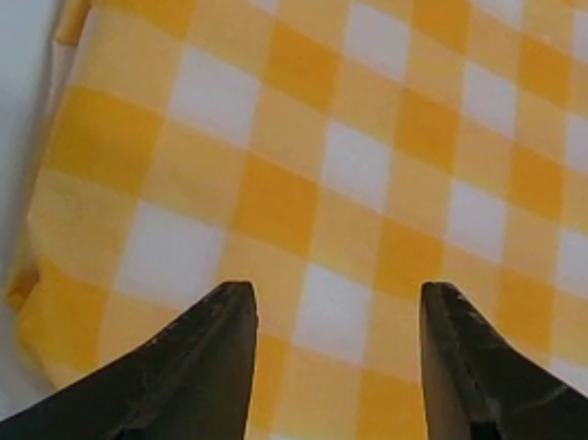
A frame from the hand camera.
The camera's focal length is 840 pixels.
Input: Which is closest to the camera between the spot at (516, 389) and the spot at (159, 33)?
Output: The spot at (516, 389).
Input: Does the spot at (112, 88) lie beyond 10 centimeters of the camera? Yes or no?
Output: Yes.
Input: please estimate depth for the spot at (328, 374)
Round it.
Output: About 24 centimeters.
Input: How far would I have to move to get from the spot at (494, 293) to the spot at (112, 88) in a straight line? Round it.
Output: About 14 centimeters.
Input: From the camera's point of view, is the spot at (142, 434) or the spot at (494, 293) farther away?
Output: The spot at (494, 293).
